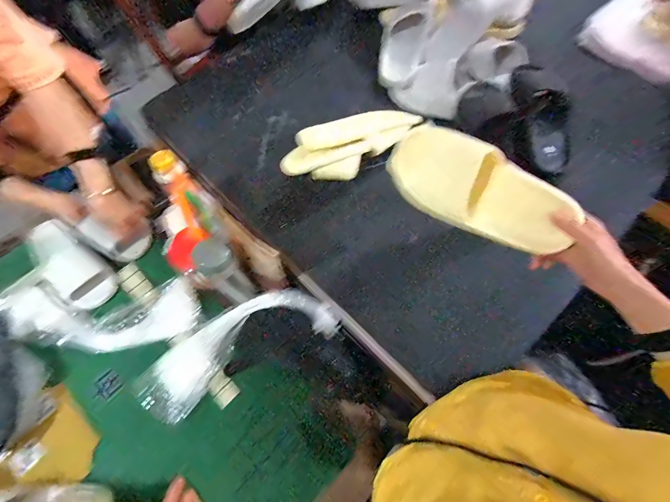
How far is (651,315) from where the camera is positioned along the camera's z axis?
383 mm

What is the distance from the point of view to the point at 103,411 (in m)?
0.661

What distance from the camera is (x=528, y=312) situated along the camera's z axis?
0.477 meters

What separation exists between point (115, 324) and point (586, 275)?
0.804 metres

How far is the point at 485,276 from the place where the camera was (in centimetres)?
50.8

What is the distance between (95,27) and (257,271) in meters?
1.915

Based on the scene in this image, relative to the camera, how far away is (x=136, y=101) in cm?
177.8

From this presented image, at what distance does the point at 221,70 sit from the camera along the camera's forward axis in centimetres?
82.0

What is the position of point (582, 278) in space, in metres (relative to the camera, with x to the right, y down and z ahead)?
(0.310, 0.034, 0.421)

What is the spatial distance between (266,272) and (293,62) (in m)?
0.519

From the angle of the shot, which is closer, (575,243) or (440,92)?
(575,243)

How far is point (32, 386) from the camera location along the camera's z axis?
0.658m

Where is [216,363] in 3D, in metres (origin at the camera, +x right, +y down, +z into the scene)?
(-0.242, 0.228, 0.685)

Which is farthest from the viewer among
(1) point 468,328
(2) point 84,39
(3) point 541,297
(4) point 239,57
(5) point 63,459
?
(2) point 84,39

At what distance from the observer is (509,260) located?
18.73 inches

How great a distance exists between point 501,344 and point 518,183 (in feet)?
0.802

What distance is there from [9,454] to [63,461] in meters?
0.091

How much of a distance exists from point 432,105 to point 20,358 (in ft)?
3.305

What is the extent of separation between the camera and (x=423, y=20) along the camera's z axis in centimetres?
77.8

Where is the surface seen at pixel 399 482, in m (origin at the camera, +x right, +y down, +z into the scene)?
(0.083, 0.300, 0.437)

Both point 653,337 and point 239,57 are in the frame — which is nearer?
point 653,337

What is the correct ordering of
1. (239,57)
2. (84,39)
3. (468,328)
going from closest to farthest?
(468,328)
(239,57)
(84,39)
